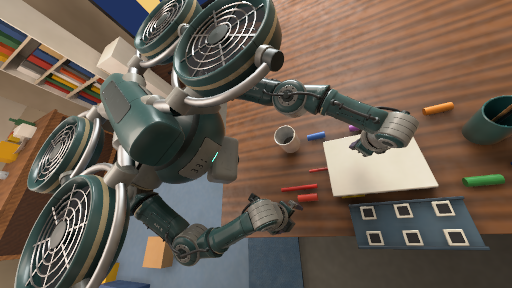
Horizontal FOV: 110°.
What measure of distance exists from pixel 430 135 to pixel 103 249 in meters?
0.905

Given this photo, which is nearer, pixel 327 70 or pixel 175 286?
pixel 327 70

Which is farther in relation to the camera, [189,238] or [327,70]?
[327,70]

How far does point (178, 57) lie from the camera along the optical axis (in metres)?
0.405

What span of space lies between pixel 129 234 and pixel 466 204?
2.715 metres

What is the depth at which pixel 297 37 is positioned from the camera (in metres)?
1.039

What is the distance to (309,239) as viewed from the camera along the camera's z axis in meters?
1.286

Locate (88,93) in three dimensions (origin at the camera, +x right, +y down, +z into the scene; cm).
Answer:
(-244.5, -73.7, 265.9)

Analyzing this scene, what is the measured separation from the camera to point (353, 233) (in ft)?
1.926

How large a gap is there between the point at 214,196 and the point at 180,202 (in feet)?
1.456

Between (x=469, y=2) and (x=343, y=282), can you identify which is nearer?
(x=469, y=2)

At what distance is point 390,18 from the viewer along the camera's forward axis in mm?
817

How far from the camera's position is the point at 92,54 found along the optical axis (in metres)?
2.281

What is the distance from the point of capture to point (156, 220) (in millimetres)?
480

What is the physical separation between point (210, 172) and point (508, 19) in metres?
1.106

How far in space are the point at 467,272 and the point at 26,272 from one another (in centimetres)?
166.8

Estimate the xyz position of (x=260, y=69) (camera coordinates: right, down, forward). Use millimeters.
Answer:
(7, -123, 300)

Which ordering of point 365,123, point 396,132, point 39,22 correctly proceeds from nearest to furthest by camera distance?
point 396,132
point 365,123
point 39,22

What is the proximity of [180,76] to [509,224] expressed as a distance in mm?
852

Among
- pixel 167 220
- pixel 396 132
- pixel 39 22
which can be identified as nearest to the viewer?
pixel 396 132

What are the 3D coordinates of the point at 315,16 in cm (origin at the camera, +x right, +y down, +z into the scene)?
(33.9, -72.6, 103.7)

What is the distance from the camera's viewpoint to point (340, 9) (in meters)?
0.972

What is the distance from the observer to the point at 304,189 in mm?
699
